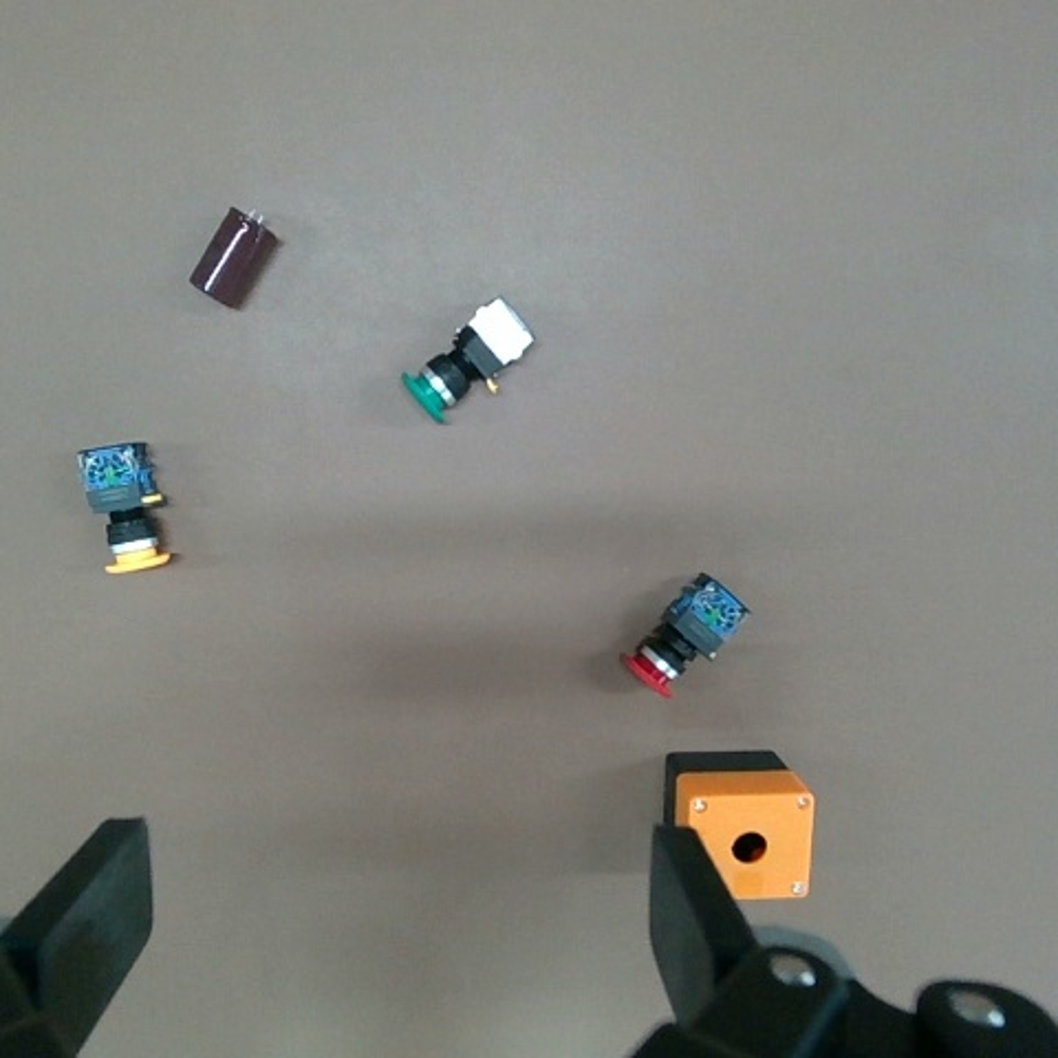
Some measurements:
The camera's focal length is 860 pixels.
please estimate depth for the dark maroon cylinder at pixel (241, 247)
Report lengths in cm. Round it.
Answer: 49 centimetres.
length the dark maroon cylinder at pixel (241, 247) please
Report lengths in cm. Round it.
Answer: 5 centimetres.
